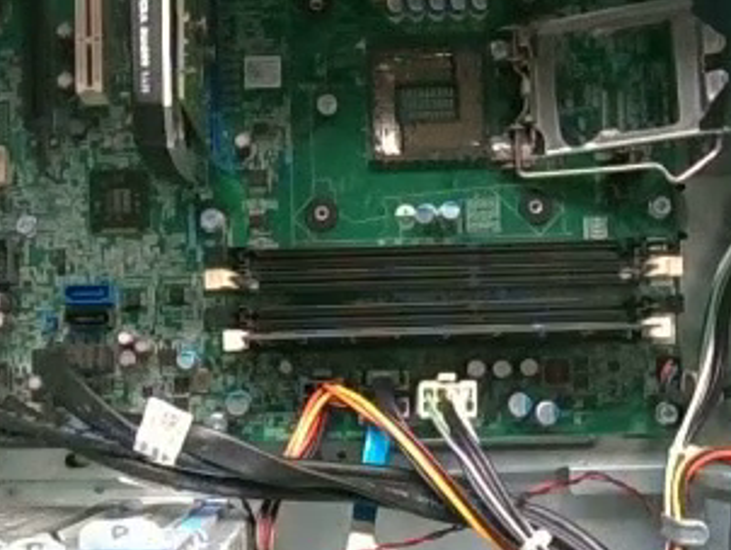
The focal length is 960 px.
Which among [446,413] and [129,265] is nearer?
[446,413]

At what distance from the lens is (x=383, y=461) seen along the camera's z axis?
29.4 cm

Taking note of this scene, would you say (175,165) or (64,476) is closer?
(175,165)

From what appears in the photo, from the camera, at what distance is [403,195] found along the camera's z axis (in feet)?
1.13

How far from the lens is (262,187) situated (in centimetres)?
34.3

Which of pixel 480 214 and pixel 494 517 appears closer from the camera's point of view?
pixel 494 517

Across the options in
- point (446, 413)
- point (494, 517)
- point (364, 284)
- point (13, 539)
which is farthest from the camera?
point (364, 284)

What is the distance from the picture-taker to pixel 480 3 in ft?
1.14

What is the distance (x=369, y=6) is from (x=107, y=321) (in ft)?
0.47

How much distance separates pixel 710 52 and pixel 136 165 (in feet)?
0.64

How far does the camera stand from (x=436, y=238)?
343mm

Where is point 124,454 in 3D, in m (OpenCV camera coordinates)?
(-0.070, 0.052, 0.270)

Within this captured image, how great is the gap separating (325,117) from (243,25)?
1.75 inches

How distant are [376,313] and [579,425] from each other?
8.1 cm

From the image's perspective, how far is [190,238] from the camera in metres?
0.34

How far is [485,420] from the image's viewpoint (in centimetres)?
33.0

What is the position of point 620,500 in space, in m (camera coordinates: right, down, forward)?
(0.090, 0.080, 0.340)

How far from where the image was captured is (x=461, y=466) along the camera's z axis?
28.9cm

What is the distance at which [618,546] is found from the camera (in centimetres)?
34.1

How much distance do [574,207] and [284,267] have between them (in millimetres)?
104

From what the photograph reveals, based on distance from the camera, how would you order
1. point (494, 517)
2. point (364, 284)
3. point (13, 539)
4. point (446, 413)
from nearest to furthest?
point (13, 539)
point (494, 517)
point (446, 413)
point (364, 284)

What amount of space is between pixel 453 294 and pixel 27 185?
15.5cm

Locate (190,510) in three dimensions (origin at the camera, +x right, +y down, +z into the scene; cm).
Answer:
(-4.8, 6.5, 25.8)
